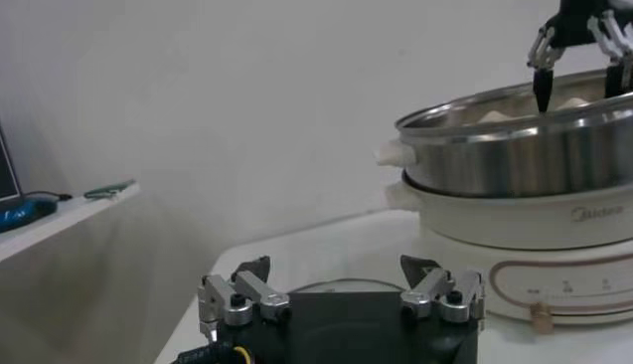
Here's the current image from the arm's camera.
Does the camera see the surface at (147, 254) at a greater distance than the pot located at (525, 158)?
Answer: Yes
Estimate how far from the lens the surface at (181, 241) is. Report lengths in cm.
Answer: That's 78.0 cm.
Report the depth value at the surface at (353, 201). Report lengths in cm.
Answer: Around 74.6 cm.
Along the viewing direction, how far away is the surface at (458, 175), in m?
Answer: Approximately 0.331 m.
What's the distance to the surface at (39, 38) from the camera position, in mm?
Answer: The camera is 675 mm from the surface at (39, 38).
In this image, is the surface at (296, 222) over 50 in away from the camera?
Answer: No
